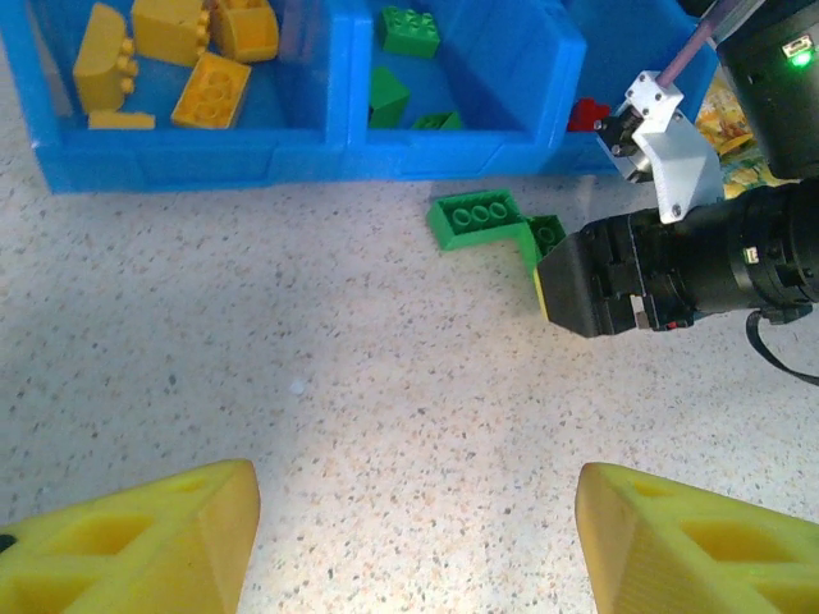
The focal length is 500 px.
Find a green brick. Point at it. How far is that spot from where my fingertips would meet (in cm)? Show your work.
Where the fingertips would meet: at (416, 489), depth ≈ 9.3 cm
Green brick: at (479, 218), depth ≈ 35.5 cm
Ahead = object depth − fingertip depth = 35.5 − 9.3 = 26.2 cm
Right of the fingertips ≈ 4.8 cm
Down from the fingertips ≈ -9.7 cm
Total distance = √(ahead² + right² + down²) = √(26.2² + 4.8² + (-9.7)²) = 28.3 cm
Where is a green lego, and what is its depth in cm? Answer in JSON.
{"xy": [407, 32], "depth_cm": 41.7}
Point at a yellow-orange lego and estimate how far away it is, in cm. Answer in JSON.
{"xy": [106, 69], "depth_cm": 28.4}
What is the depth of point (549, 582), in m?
0.272
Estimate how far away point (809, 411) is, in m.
0.405
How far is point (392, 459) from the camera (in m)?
0.274
